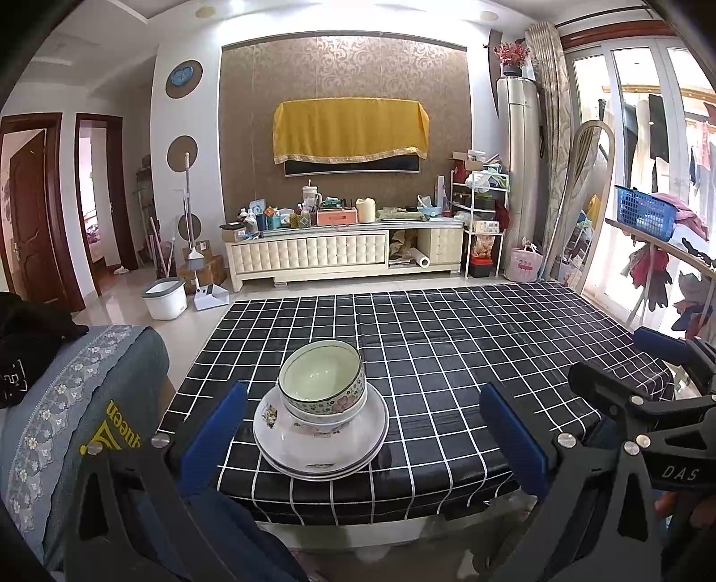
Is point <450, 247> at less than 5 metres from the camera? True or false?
True.

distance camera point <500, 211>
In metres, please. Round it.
Roughly 1.8 metres.

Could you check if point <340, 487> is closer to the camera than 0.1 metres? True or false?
False.

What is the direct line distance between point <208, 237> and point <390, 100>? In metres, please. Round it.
Roughly 1.8 metres.

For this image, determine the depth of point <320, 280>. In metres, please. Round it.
Roughly 2.0 metres.

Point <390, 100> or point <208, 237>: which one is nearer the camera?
Point <390, 100>.

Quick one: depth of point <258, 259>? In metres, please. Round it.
Roughly 1.8 metres.

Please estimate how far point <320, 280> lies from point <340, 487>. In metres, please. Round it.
Roughly 1.8 metres.

